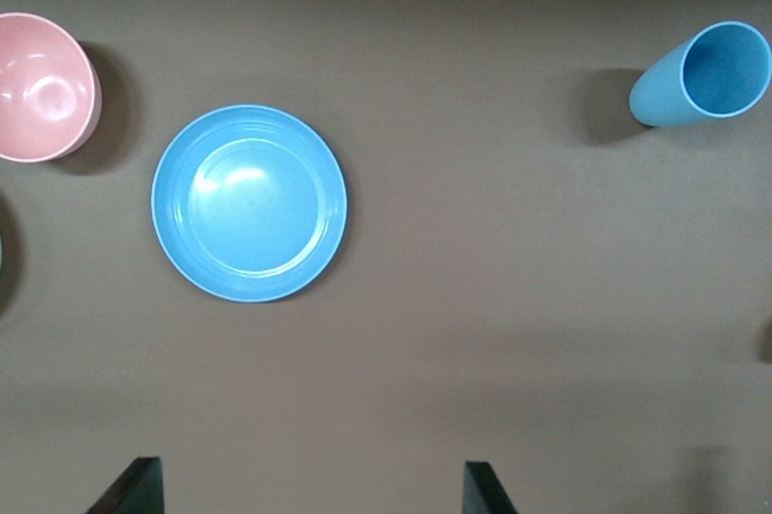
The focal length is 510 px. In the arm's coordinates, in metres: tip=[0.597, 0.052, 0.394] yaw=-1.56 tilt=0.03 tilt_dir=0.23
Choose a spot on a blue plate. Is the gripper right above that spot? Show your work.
Blue plate: at (249, 204)
Where the gripper would land: (340, 309)
Error right in the image: about -0.094 m
Error up in the image: about 0.113 m
Image right, in the arm's axes = (cos(yaw), sin(yaw)) = (cos(-1.56), sin(-1.56)) = (0.011, -1.000)
Image up, in the arm's axes = (-sin(yaw), cos(yaw)) = (1.000, 0.011)
Move = error right * image right + error up * image up = -0.094 * (0.011, -1.000) + 0.113 * (1.000, 0.011) = (0.112, 0.095) m
Target = tip + move = (0.597, 0.052) + (0.112, 0.095) = (0.709, 0.147) m
Length of the move = sqrt(0.112^2 + 0.095^2) = 0.147 m
Lined up (within 0.02 m)? 0.147 >= 0.02, so no
